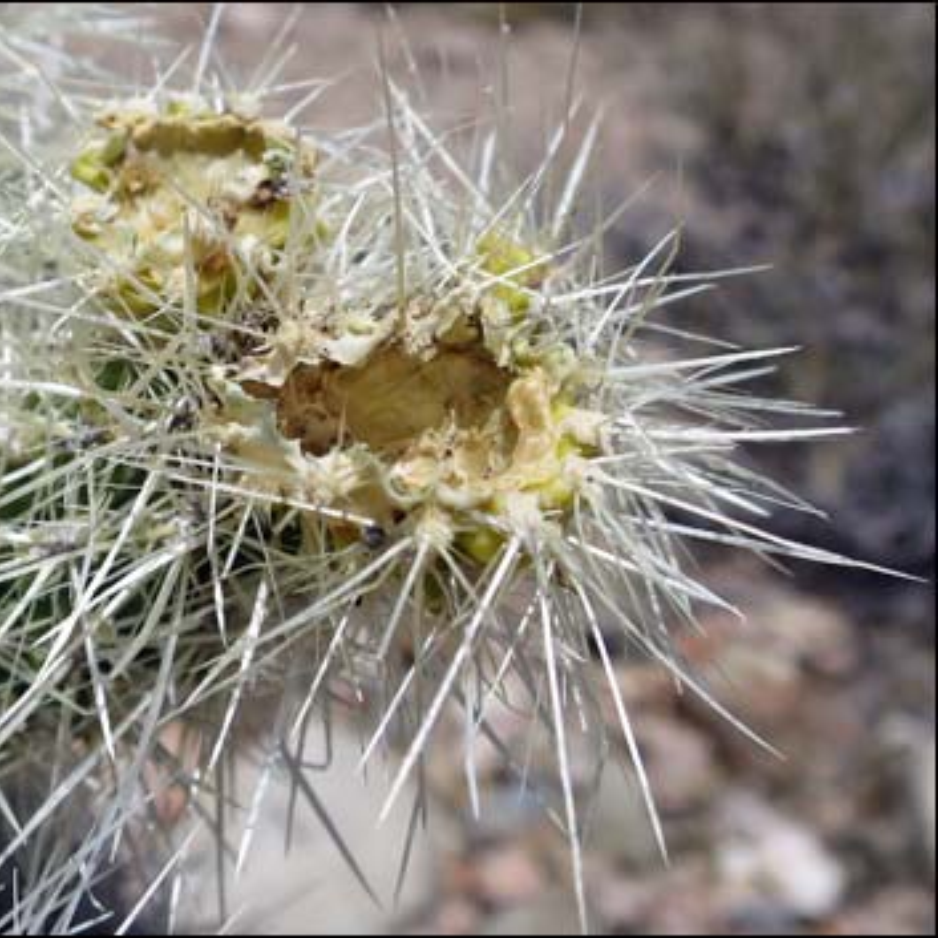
### Judging by the image, how wide do you think the dried flower remnant at (189, 200) is (centimetres)?
Approximately 1.7 cm.

### camera to the dried flower remnant at (189, 200) distance pls
(in centimetres)
That's 20.2 cm.

### Tell me the actual length of the fruit opening at (391, 399). (in centimetres)
I'd say 1.5 cm.

### Please tell me how long the hollow fruit cavity at (413, 426) is. (in centimetres)
I make the hollow fruit cavity at (413, 426) about 2.4 cm.

